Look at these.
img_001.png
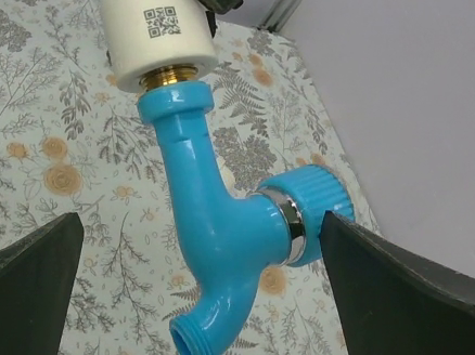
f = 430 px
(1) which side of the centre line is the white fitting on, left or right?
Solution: left
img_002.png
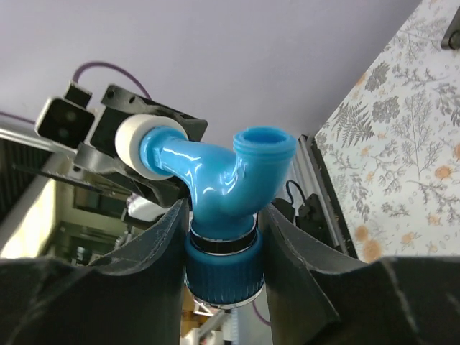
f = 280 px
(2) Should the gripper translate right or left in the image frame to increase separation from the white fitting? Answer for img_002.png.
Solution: right
